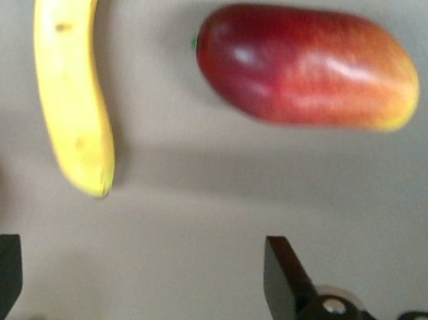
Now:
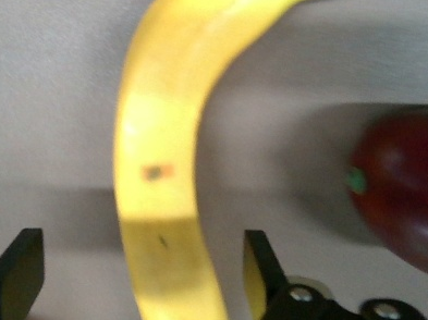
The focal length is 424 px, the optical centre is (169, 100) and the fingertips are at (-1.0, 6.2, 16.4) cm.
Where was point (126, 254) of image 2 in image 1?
[41, 87]
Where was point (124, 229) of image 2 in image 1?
[40, 68]
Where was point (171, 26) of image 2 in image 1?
out of view
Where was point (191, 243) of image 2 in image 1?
[85, 78]
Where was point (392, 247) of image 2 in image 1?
[221, 94]
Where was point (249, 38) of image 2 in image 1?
out of view
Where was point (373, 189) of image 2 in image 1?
[205, 50]
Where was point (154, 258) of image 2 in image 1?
[58, 90]
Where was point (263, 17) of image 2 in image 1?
out of view
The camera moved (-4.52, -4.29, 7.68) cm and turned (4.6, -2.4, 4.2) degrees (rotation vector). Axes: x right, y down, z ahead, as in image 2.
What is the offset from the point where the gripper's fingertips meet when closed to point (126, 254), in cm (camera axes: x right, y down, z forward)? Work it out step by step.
Match in image 1: (41, 87)
Lens distortion: small
With the camera's turn undone = (41, 87) rotated by (-4.6, 2.4, -4.2) degrees = (61, 130)
Shift in y = 130 − 254 = -124 px
Pixels from centre = 130 − 100 = 30 px
Depth = (focal length × move down − pixels from centre × move ahead) / shift = (424 × (-4.29) − 30 × 7.68) / (-124) = (-1818.96 − 230.4) / (-124) = -2049.36 / (-124) = 16.5 cm
Right of the camera = (x − centre x) × depth / focal length = (126 − 169) × 16.5 / 424 = -1.7 cm
Down from the camera = (y − centre y) × depth / focal length = (254 − 100) × 16.5 / 424 = 6.0 cm
From the fingertips = (right, down, depth) − fingertips = (-1.7, 6.0, 16.5) − (-1.0, 6.2, 16.4) = (-0.7, -0.2, 0.1) cm
Between the fingers? yes
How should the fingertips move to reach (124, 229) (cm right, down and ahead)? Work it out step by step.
Match in image 1: (40, 68)
Lens distortion: small
With the camera's turn undone = (40, 68) rotated by (-4.6, 2.4, -4.2) degrees = (59, 111)
Shift in y = 111 − 229 = -118 px
Pixels from centre = 111 − 100 = 11 px
Depth = (focal length × move down − pixels from centre × move ahead) / shift = (424 × (-4.29) − 11 × 7.68) / (-118) = (-1818.96 − 84.48) / (-118) = -1903.44 / (-118) = 16.1 cm
Right of the camera = (x − centre x) × depth / focal length = (124 − 169) × 16.1 / 424 = -1.7 cm
Down from the camera = (y − centre y) × depth / focal length = (229 − 100) × 16.1 / 424 = 4.9 cm
From the fingertips = (right, down, depth) − fingertips = (-1.7, 4.9, 16.1) − (-1.0, 6.2, 16.4) = (-0.7, -1.3, -0.3) cm
Between the fingers? maybe
